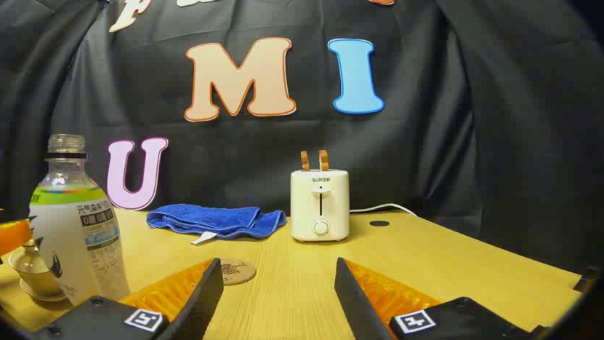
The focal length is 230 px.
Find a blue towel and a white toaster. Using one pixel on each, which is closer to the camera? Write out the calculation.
Blue towel: pixel (184, 217), depth ≈ 64.6 cm
White toaster: pixel (317, 184), depth ≈ 49.5 cm
Depths: 49.5 < 64.6
Closer to the camera: white toaster
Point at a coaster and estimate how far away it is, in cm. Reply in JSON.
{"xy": [240, 270], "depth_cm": 36.3}
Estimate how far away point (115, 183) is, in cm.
69.2
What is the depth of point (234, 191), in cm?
79.0
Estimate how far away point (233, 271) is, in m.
0.356
